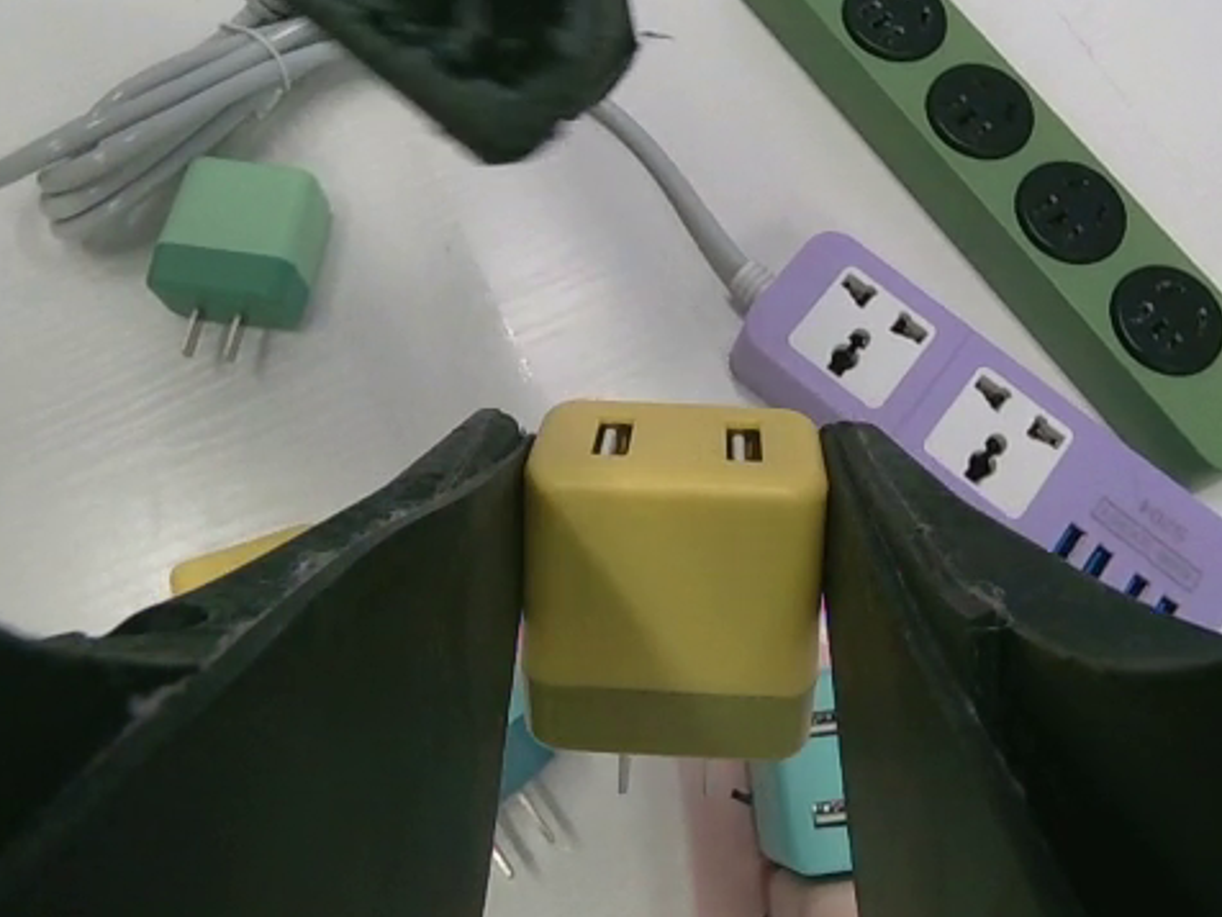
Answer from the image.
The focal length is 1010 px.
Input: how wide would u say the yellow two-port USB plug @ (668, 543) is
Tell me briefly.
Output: Roughly 36 millimeters.
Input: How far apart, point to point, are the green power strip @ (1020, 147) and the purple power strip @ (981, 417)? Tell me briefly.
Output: They're about 96 millimeters apart.
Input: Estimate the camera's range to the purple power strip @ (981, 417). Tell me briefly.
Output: 291 millimeters, roughly.
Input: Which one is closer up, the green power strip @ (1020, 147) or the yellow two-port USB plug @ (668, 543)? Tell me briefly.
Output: The yellow two-port USB plug is in front.
